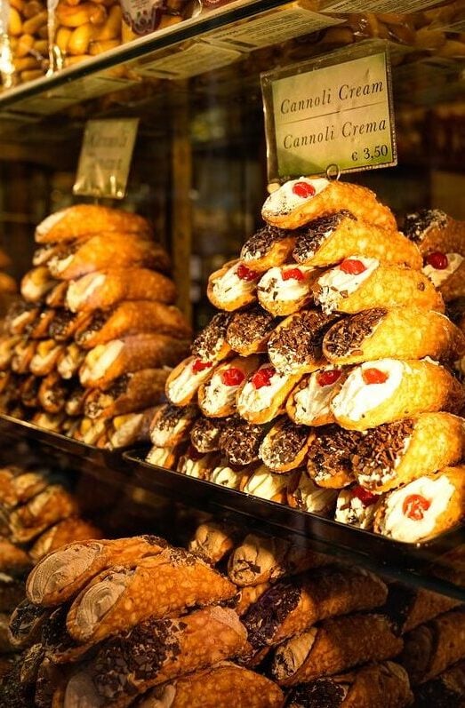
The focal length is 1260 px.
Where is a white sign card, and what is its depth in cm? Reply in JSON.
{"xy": [331, 114], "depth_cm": 122.7}
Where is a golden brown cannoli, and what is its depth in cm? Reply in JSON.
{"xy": [145, 594], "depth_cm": 111.6}
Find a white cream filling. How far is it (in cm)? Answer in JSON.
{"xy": [430, 514], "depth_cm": 102.8}
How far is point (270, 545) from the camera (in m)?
1.204
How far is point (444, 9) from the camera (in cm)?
115.9
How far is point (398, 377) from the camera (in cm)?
107.5
